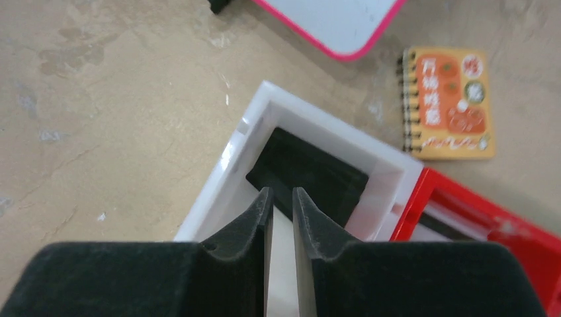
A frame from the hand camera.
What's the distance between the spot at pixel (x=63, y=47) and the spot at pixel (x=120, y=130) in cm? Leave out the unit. 9.4
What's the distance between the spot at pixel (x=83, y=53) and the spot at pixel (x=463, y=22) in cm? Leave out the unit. 36.6
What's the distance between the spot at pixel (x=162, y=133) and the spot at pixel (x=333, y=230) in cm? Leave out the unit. 21.7
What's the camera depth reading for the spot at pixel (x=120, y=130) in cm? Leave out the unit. 25.6
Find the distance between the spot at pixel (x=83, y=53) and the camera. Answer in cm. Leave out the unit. 26.1
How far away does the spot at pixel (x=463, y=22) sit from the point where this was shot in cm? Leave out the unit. 28.2
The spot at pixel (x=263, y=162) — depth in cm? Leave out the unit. 24.5
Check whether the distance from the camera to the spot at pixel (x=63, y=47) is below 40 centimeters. Yep.
